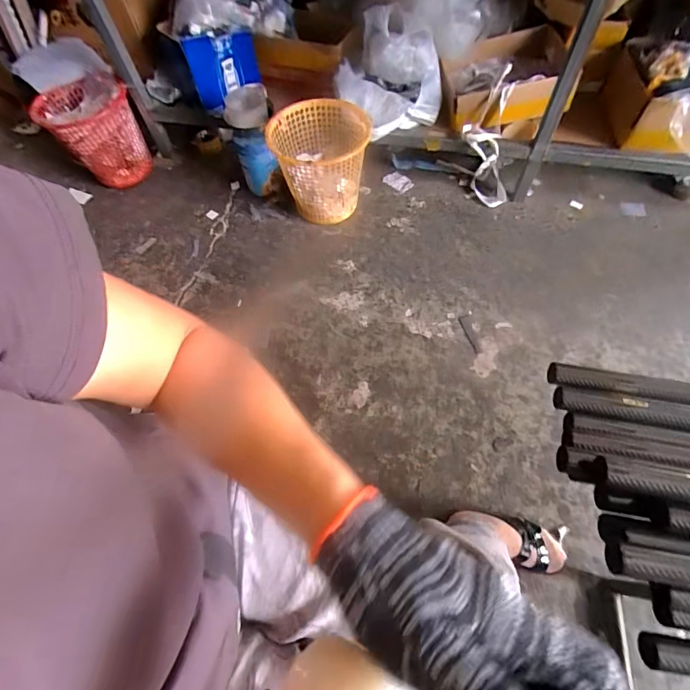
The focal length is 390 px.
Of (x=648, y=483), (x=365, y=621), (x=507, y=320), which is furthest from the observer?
(x=507, y=320)

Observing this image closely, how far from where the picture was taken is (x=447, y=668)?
0.498 ft

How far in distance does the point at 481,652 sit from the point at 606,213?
1.403 meters

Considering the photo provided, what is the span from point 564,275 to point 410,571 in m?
1.145

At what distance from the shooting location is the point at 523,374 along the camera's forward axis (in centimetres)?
94.7

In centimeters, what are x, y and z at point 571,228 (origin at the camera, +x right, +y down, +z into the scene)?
(69.0, -35.5, 116.4)

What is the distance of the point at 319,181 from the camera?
1.100 metres

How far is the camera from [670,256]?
43.58 inches

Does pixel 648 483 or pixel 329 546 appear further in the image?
pixel 648 483

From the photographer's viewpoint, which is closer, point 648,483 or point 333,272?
point 648,483

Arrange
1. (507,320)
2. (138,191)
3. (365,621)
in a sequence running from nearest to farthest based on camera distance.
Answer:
1. (365,621)
2. (507,320)
3. (138,191)

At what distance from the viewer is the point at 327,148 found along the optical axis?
1.213 meters

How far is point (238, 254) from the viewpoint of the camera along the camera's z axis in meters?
1.176

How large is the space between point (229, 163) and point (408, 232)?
2.175 feet

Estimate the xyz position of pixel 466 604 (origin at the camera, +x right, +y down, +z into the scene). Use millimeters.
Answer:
(52, 110, 165)

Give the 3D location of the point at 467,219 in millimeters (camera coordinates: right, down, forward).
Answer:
(378, -389, 1182)

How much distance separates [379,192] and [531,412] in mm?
812

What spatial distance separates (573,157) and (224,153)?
1.091 metres

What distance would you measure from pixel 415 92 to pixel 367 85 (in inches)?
5.69

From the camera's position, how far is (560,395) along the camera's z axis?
36.7 cm

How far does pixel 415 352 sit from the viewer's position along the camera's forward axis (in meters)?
0.993

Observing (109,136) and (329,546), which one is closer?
(329,546)

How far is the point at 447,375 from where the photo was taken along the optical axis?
37.72 inches
